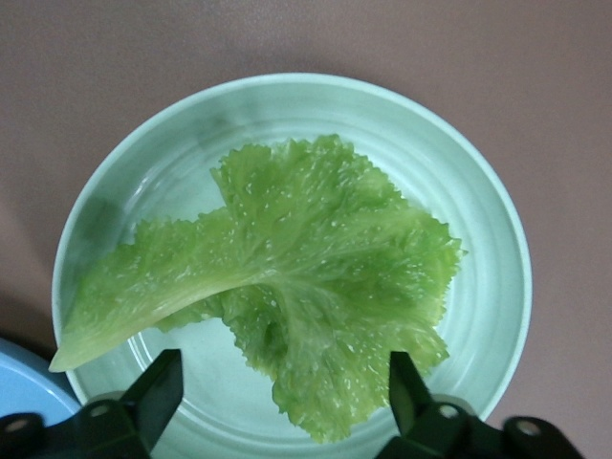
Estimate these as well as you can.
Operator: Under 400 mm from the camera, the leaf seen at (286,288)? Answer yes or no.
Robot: Yes.
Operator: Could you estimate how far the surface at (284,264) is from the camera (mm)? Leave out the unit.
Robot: 154
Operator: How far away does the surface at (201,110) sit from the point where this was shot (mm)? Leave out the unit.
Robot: 135
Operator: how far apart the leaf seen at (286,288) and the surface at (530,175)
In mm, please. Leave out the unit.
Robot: 125
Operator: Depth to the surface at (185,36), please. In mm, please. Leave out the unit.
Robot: 152
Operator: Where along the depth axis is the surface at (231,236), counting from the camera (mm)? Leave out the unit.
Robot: 154
